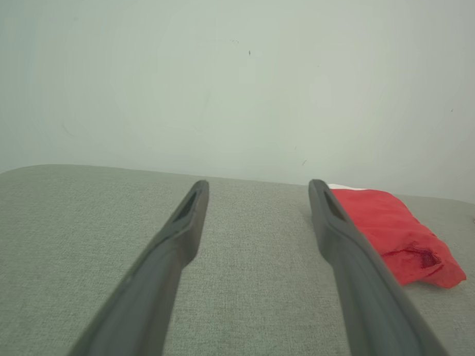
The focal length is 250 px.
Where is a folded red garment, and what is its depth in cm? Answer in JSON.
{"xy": [392, 235], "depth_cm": 28.9}
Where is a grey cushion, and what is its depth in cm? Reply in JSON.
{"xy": [28, 252], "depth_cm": 25.9}
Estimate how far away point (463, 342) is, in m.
0.244
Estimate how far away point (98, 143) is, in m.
0.599
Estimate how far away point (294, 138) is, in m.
0.648
